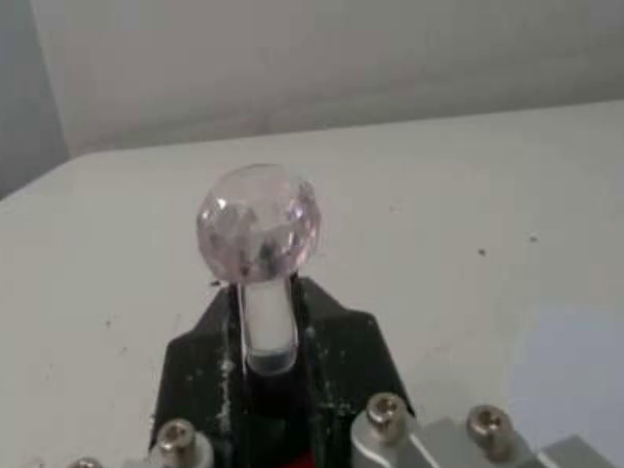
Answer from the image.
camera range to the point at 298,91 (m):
0.435
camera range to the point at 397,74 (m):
0.415
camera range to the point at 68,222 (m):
0.356
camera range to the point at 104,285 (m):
0.265
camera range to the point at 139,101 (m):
0.492
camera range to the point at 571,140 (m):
0.297
